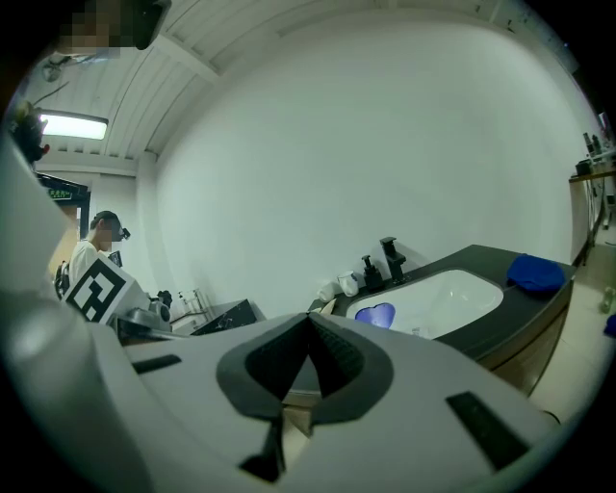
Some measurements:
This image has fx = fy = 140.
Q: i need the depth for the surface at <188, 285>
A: Roughly 40.6 in from the viewpoint.
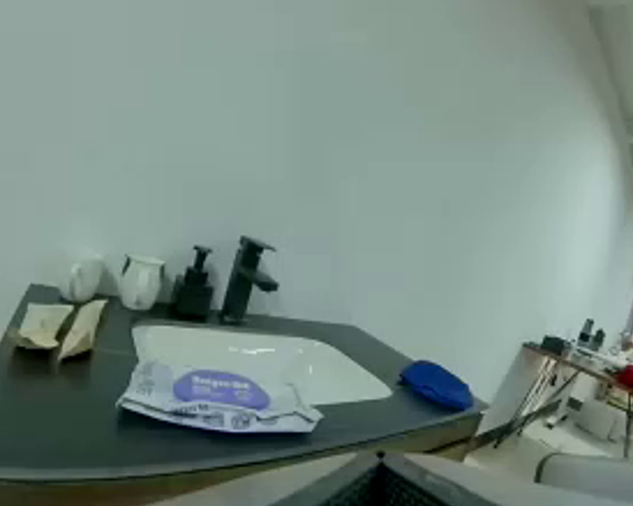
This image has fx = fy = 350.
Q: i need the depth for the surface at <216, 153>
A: Roughly 26.7 in from the viewpoint.
